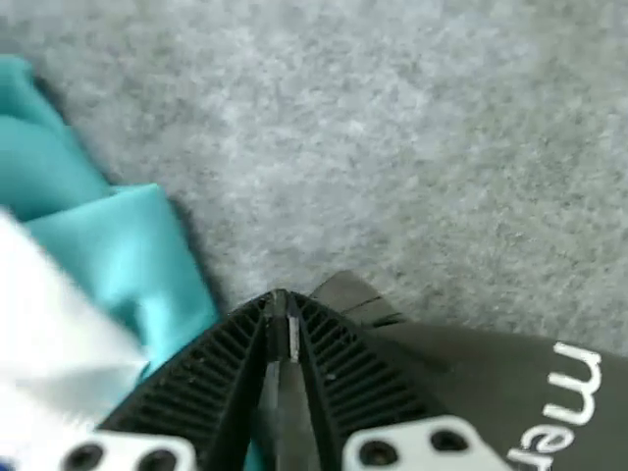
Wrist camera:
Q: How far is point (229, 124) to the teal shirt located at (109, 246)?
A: It's about 4.2 centimeters.
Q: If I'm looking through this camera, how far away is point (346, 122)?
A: It's 11.3 centimeters away.
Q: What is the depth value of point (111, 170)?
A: Point (111, 170) sits about 11.7 centimeters away.
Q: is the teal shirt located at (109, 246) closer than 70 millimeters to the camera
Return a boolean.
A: false
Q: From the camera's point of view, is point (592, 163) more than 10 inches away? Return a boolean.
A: false
